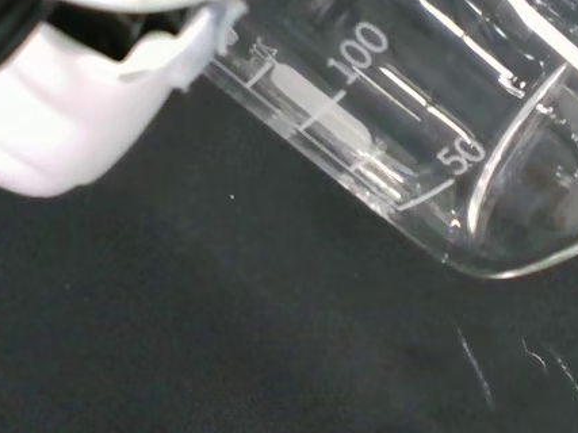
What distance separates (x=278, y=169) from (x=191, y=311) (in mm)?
52

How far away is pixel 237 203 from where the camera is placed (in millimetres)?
251

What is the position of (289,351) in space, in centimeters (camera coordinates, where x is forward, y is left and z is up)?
(24.8, 0.0, -4.0)

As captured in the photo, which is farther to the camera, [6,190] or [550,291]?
[550,291]

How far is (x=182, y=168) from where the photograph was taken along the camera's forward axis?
24.8 centimetres

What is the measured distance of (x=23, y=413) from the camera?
22.5cm

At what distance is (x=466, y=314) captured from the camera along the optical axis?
0.265 meters

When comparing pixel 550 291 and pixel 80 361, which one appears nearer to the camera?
pixel 80 361

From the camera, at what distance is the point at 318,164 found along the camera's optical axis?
0.257 m

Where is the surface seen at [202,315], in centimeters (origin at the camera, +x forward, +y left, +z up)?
(24.2, 2.5, -2.9)

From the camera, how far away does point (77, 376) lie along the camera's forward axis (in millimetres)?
230

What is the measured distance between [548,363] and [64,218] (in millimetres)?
158

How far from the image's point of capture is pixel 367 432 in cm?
25.0

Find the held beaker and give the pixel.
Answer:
(473, 100)

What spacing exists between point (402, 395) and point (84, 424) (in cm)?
9.4

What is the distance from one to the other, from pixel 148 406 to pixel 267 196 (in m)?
0.071

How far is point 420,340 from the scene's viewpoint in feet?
0.851
